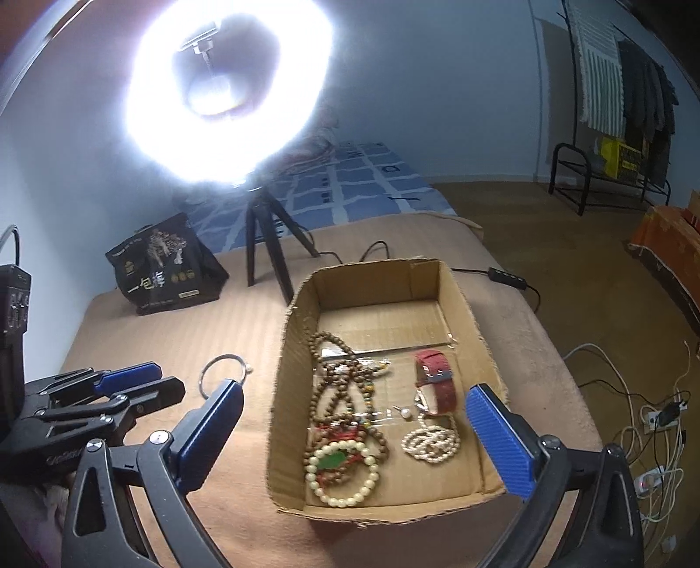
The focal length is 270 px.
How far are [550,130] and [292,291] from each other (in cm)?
206.5

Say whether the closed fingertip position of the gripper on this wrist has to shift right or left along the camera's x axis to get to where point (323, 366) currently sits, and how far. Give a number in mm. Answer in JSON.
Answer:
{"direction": "left", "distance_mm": 31}

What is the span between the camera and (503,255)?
0.925m

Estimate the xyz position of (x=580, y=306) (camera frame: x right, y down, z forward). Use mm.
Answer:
(768, 11, 666)

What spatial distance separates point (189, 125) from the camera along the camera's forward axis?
23.7 cm

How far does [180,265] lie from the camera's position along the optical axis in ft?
1.277

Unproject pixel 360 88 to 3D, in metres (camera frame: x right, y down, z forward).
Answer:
(0.045, -1.187, 1.136)

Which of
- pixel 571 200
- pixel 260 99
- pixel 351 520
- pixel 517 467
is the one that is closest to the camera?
pixel 517 467

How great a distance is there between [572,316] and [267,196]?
89.8 centimetres

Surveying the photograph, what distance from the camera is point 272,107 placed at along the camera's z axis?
229 millimetres

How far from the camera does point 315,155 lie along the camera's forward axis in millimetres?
961

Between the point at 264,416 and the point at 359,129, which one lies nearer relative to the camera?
the point at 264,416

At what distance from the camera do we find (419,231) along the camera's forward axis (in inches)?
18.72

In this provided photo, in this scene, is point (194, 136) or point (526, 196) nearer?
point (194, 136)

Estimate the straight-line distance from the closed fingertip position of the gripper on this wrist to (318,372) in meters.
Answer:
0.163

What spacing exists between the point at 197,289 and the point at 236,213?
0.453 meters

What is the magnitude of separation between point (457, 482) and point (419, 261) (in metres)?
0.238

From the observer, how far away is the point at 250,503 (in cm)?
18.5

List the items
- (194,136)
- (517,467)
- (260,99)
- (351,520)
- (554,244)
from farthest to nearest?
(554,244) → (194,136) → (260,99) → (351,520) → (517,467)

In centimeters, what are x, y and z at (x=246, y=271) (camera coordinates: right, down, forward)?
(-19.6, -5.9, 47.0)

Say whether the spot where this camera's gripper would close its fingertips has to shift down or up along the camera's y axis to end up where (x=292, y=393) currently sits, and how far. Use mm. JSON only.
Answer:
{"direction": "down", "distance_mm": 44}

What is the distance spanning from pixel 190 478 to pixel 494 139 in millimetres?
1942

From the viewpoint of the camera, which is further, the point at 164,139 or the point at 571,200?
the point at 571,200

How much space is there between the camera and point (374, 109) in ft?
4.023

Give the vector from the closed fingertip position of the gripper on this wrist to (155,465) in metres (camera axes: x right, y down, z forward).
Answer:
(-0.059, 0.011, -0.077)

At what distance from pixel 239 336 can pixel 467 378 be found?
0.962 feet

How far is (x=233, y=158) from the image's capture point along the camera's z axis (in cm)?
27.4
